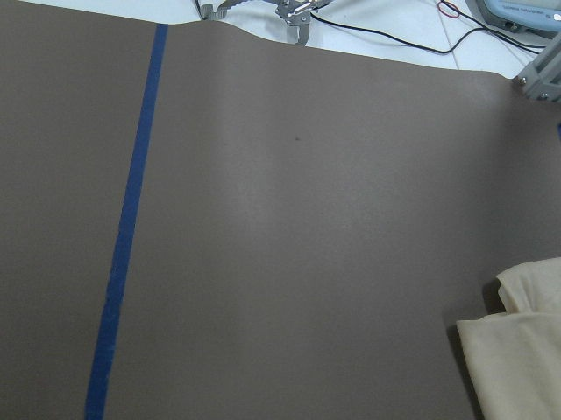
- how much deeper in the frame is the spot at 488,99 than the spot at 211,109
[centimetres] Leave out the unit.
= 8.3
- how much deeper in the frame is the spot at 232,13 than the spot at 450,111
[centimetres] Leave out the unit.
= 16.6
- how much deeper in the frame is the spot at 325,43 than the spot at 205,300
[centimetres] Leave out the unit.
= 31.8
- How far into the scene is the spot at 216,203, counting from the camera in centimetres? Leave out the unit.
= 29.0
